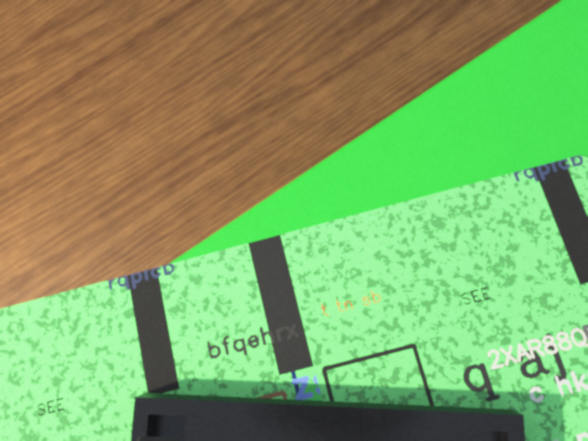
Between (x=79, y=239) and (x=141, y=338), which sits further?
(x=79, y=239)

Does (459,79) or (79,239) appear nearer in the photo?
(459,79)

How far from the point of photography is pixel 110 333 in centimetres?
23.3

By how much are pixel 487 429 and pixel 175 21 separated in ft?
3.862

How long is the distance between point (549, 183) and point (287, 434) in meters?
0.184

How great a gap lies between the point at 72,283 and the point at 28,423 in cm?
87.1

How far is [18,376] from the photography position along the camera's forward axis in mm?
232

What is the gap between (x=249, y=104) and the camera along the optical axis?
3.523 feet

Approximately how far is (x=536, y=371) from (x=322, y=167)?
0.146m

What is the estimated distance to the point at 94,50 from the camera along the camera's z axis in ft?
3.728

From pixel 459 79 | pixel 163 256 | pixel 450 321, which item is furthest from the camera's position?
pixel 163 256

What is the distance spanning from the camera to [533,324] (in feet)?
0.717

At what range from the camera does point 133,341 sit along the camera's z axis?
0.231 meters

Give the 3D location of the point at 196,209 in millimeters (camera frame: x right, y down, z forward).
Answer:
(-226, -24, 1029)

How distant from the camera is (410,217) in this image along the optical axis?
0.234 metres

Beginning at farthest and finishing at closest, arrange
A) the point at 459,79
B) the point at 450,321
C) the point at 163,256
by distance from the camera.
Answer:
the point at 163,256
the point at 459,79
the point at 450,321

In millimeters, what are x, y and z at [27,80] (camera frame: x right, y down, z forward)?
(-677, -355, 1133)

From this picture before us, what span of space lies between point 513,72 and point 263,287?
181 millimetres

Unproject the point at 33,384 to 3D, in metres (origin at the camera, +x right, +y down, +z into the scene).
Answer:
(-0.134, 0.085, 0.231)

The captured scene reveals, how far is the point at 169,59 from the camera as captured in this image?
3.658ft

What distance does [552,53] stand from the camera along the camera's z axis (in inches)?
9.75

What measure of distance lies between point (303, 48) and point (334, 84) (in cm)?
12.4
